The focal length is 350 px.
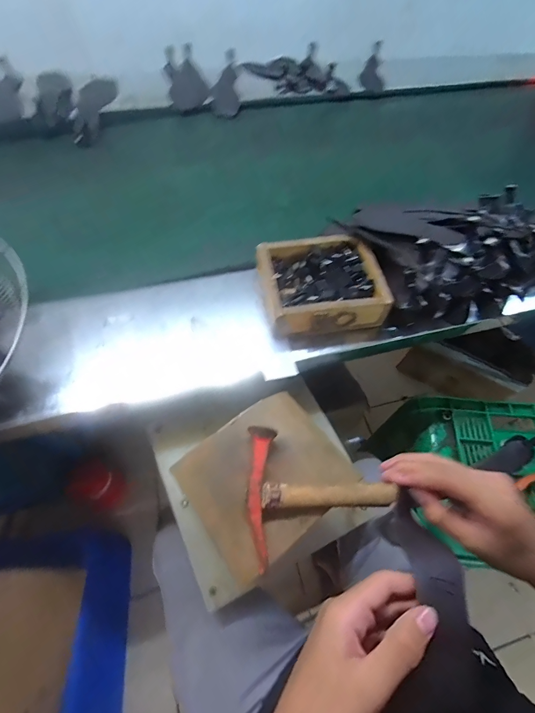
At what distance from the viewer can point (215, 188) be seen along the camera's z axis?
2.404 feet

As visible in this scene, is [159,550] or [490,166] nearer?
[159,550]

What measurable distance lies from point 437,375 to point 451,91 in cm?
91.3

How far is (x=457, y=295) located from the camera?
54.6cm

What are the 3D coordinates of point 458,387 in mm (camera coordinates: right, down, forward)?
(725, 119, 1310)

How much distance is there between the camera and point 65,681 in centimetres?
67.3

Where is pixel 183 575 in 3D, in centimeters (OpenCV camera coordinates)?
(-13.7, 35.7, 56.2)

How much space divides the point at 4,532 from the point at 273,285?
3.387ft

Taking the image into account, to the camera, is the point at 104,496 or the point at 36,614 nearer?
the point at 36,614

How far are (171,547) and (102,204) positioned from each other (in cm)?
69.4

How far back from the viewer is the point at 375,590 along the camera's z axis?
0.251 meters

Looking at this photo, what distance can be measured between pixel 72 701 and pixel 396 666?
831 mm

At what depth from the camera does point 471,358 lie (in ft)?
3.900

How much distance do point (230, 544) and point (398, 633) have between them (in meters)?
0.192

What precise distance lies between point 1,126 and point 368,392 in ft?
4.679

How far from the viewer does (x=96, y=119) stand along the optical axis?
82.6 cm

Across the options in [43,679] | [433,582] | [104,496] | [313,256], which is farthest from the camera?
[104,496]

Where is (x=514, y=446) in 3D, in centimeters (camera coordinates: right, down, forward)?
(49.2, 17.9, 68.8)

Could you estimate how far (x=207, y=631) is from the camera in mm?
474

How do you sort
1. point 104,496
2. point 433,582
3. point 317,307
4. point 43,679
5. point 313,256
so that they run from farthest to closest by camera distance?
point 104,496 → point 43,679 → point 313,256 → point 317,307 → point 433,582

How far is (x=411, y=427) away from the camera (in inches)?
30.31

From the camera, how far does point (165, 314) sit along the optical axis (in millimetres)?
546

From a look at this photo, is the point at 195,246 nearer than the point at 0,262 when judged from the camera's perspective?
No
